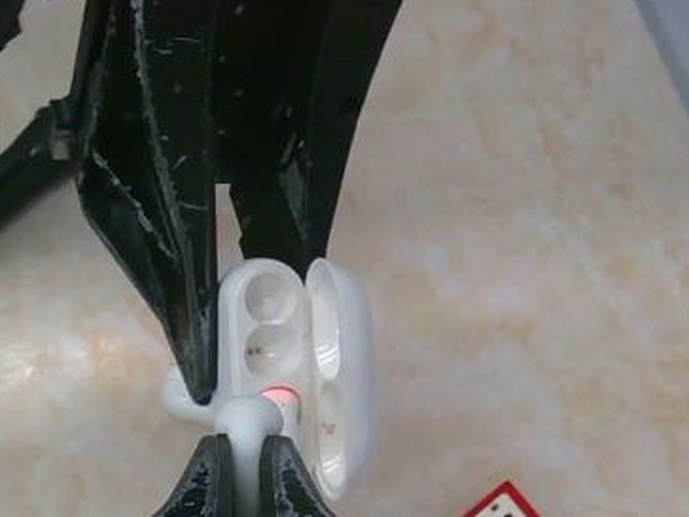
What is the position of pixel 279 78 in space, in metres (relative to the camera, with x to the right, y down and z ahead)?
(-0.020, -0.052, 0.244)

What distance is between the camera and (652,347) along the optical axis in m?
0.61

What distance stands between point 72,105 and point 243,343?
0.09 meters

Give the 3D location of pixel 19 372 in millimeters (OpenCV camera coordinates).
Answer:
(-209, 72, 505)

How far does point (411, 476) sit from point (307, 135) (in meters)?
0.34

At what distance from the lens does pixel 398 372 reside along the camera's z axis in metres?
0.56

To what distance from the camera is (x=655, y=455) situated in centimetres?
56.4

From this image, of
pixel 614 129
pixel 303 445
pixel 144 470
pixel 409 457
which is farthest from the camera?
pixel 614 129

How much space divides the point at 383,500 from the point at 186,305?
327 millimetres

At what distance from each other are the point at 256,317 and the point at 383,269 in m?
0.38

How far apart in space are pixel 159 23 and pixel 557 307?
464 millimetres

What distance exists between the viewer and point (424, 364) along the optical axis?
56.4cm

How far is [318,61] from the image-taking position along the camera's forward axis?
225 mm

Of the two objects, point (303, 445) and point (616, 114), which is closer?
point (303, 445)

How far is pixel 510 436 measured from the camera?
0.55 meters

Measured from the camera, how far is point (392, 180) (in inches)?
25.08

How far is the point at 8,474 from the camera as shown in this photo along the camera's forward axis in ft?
1.55

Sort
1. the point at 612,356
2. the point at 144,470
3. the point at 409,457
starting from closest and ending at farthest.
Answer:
1. the point at 144,470
2. the point at 409,457
3. the point at 612,356

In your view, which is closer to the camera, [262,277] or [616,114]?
[262,277]

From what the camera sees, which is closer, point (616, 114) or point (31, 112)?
point (31, 112)

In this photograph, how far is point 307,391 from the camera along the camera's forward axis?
0.22 meters

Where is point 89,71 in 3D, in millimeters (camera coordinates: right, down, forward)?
(-73, -53, 234)

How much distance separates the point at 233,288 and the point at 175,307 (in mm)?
23
